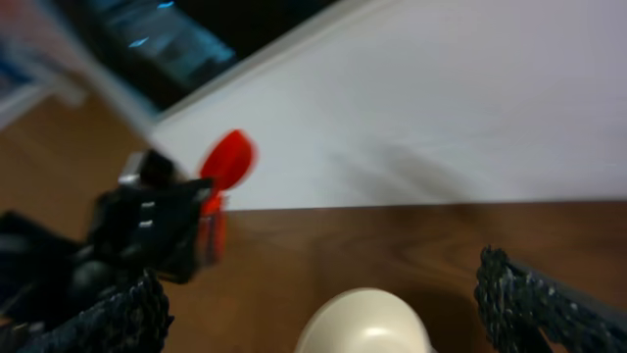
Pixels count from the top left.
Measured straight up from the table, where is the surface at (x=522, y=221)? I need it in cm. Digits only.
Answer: 0.0
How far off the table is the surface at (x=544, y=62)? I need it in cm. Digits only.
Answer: 22.5
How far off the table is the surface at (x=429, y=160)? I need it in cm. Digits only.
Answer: 11.0
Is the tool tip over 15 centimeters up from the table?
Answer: Yep
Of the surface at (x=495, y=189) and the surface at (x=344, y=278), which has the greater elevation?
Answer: surface at (x=495, y=189)
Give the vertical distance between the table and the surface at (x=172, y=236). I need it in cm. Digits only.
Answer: 33.8
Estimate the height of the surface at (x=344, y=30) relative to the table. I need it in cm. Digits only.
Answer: 34.8
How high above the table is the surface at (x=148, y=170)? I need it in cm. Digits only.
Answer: 37.8
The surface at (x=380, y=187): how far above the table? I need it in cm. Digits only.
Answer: 5.6
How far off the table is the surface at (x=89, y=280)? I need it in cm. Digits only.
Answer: 35.3
